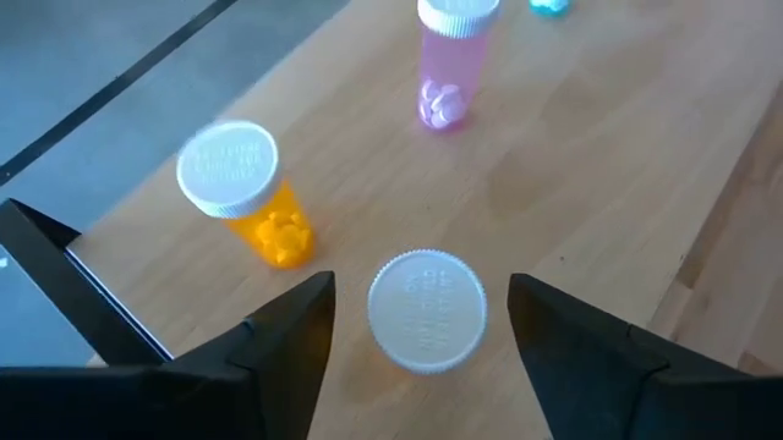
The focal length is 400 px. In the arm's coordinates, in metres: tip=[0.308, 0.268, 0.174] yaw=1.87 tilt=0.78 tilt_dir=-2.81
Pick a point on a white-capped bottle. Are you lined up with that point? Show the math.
White-capped bottle: at (426, 309)
Going straight down, the gripper lands at: (430, 292)
Gap right in the image ≈ -0.002 m
Gap up in the image ≈ -0.010 m
Image right, in the arm's axes = (cos(yaw), sin(yaw)) = (cos(1.87), sin(1.87)) = (-0.295, 0.956)
Image up, in the arm's axes = (-sin(yaw), cos(yaw)) = (-0.956, -0.295)
Move = gap right × image right + gap up × image up = -0.002 × (-0.295, 0.956) + (-0.010) × (-0.956, -0.295) = (0.010, 0.001) m
Goal = tip + move = (0.308, 0.268) + (0.010, 0.001) = (0.318, 0.269) m
Distance to move = √(0.010² + 0.001²) = 0.010 m
Lined up (within 0.02 m)? 0.010 < 0.02, so yes
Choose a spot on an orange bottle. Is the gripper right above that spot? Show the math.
Orange bottle: at (252, 202)
Going straight down, the gripper lands at: (430, 292)
Gap right in the image ≈ -0.046 m
Gap up in the image ≈ 0.018 m
Image right, in the arm's axes = (cos(yaw), sin(yaw)) = (cos(1.87), sin(1.87)) = (-0.295, 0.956)
Image up, in the arm's axes = (-sin(yaw), cos(yaw)) = (-0.956, -0.295)
Move = gap right × image right + gap up × image up = -0.046 × (-0.295, 0.956) + 0.018 × (-0.956, -0.295) = (-0.004, -0.049) m
Goal = tip + move = (0.308, 0.268) + (-0.004, -0.049) = (0.304, 0.219) m
Distance to move = √((-0.004)² + (-0.049)²) = 0.049 m
Lined up (within 0.02 m)? 0.049 ≥ 0.02, so no
